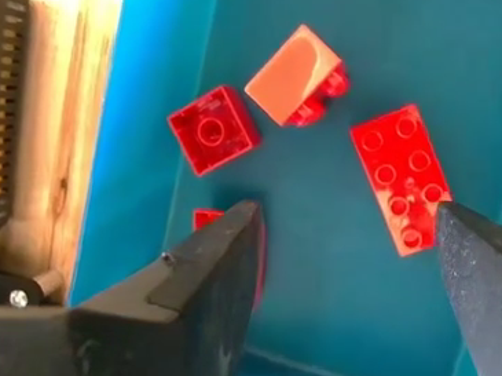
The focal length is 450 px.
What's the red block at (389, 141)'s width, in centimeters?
3.1
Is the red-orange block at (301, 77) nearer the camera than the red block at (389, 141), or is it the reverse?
red-orange block
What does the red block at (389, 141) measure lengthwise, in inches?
2.4
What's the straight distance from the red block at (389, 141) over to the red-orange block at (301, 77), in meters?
0.058
